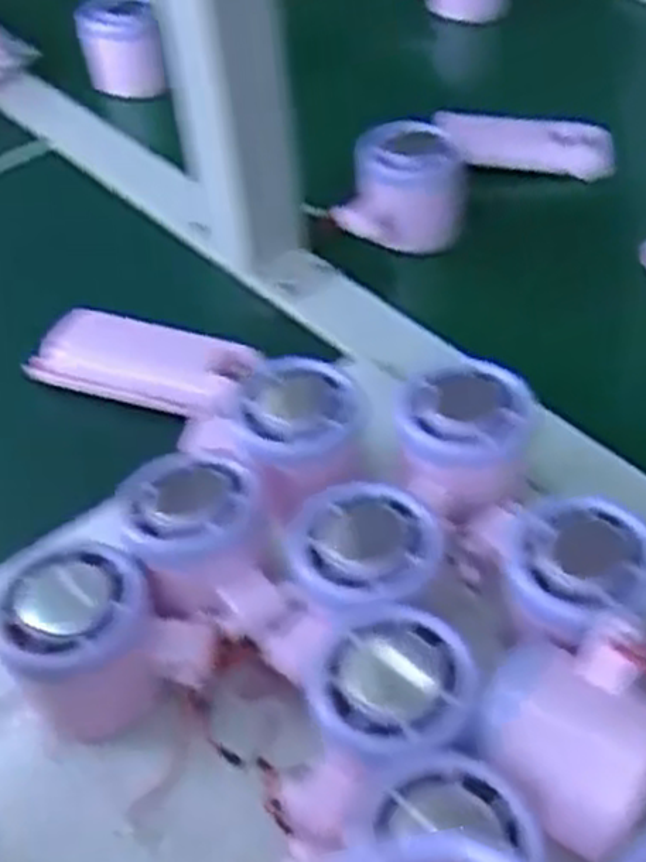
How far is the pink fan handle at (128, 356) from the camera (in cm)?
53.7
